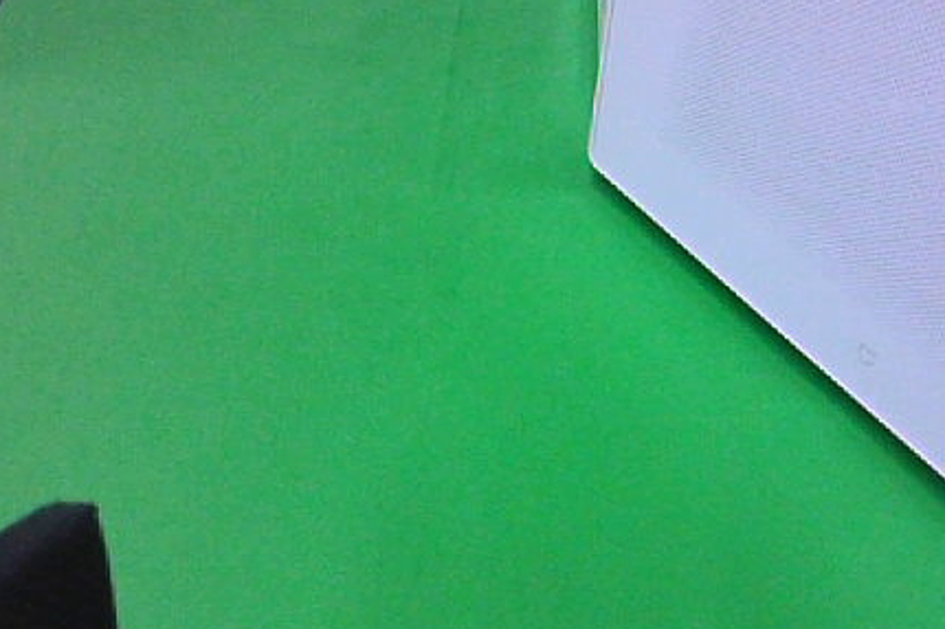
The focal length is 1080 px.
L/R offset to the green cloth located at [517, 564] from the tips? Something like 10 mm to the left.
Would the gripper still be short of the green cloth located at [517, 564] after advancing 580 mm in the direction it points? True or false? false
